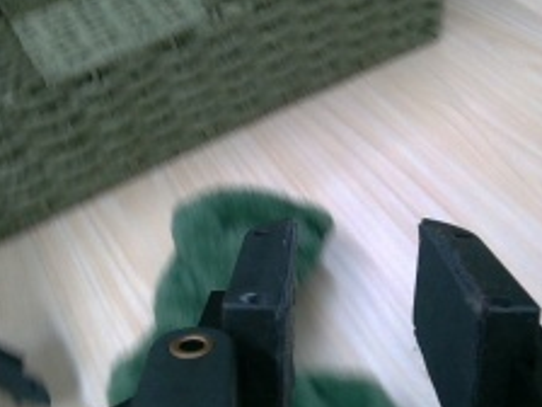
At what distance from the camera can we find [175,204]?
0.284 m

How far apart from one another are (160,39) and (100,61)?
3.0 cm

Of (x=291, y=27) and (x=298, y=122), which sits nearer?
(x=291, y=27)

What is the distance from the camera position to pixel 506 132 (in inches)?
11.20

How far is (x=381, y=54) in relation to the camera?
0.327 meters

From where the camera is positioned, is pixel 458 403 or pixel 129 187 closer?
pixel 458 403

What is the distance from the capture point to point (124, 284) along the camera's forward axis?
25.7cm

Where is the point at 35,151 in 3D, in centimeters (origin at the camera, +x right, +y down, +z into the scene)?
(-11.3, -2.5, 26.0)

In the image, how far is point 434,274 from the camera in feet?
0.304

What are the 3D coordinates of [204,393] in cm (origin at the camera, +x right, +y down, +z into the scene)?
(-0.8, 2.3, 6.2)

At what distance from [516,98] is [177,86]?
192 mm

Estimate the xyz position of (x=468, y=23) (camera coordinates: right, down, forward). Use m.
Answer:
(0.133, -0.121, 0.350)

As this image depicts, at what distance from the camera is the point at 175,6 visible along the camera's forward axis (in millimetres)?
250

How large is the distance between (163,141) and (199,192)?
35 mm

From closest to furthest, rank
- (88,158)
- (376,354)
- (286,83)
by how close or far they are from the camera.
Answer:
(376,354)
(88,158)
(286,83)

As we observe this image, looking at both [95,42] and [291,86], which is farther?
[291,86]

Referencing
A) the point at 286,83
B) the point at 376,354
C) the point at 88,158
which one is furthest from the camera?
the point at 286,83

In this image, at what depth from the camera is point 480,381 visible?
0.242 ft

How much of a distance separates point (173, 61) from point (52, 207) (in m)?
0.100

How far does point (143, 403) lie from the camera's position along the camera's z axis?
0.061 m

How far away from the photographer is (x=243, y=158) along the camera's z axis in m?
0.299

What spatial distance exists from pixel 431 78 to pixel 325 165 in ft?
0.312
